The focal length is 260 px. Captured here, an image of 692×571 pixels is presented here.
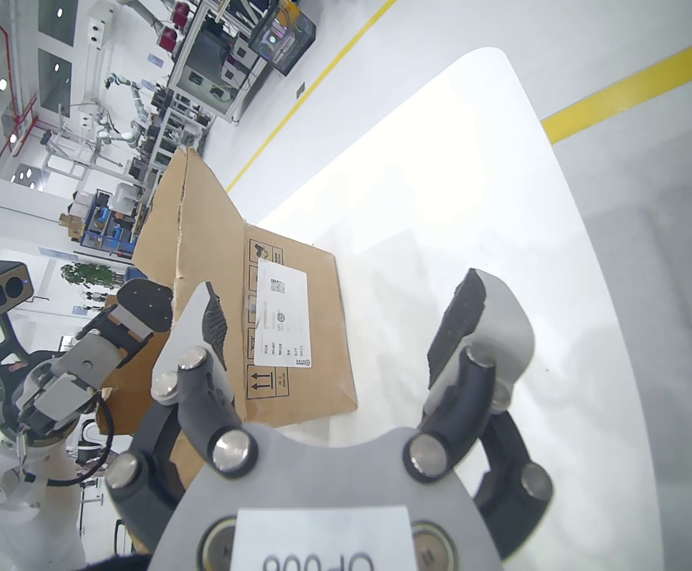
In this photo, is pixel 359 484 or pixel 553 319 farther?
pixel 553 319

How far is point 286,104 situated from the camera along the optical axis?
92.41 inches

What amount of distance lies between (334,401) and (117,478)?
28.0 centimetres

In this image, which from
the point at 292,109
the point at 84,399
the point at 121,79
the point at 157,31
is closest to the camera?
the point at 84,399

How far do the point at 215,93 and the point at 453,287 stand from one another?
12.922 feet

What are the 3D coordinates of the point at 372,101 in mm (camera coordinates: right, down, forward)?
(214, -989, 1429)

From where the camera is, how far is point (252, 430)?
0.203 feet

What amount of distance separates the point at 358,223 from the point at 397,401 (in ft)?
0.838

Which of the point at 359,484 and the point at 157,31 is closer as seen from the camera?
the point at 359,484

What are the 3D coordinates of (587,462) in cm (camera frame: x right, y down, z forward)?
(18.3, 13.4, 16.4)

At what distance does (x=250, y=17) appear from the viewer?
2332 millimetres

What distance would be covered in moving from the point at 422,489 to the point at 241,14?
139.03 inches

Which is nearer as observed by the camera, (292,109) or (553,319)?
(553,319)

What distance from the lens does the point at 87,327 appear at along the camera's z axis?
22.6cm

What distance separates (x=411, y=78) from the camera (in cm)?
124.4

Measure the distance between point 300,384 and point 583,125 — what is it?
40.25 inches

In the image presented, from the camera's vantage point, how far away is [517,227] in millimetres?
235

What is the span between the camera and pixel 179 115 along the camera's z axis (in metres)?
4.621

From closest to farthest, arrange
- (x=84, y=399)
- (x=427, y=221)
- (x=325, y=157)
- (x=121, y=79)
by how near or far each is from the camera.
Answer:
(x=84, y=399), (x=427, y=221), (x=325, y=157), (x=121, y=79)

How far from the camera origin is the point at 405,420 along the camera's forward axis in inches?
11.11

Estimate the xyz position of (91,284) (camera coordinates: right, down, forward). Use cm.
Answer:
(-561.2, 18.6, 577.2)

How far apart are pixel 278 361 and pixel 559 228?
302 mm

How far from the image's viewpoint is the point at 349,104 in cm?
159.3
